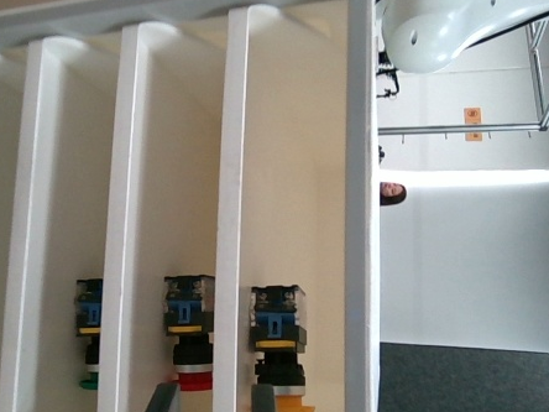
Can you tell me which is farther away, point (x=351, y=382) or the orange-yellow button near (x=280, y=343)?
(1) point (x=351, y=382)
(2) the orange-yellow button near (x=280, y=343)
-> (2)
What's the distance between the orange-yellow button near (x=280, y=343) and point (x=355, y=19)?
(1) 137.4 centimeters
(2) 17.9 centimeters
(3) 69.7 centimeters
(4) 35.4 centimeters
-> (2)
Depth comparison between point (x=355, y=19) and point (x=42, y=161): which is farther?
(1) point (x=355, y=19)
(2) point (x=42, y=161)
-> (2)
